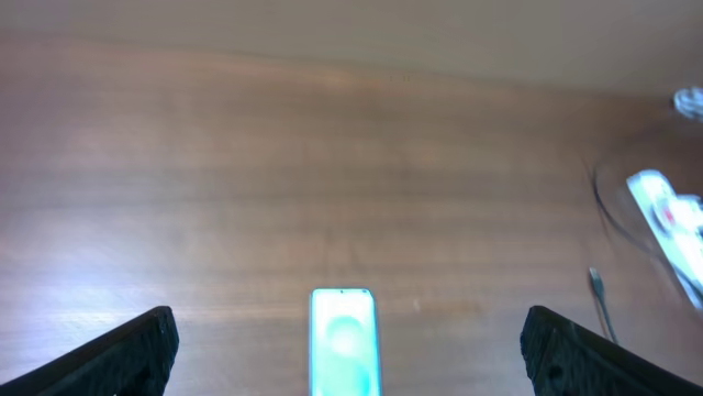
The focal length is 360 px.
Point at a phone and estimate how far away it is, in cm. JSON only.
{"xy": [345, 362], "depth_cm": 36.8}
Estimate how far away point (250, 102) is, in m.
0.502
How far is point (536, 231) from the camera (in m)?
0.499
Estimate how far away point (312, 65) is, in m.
0.558
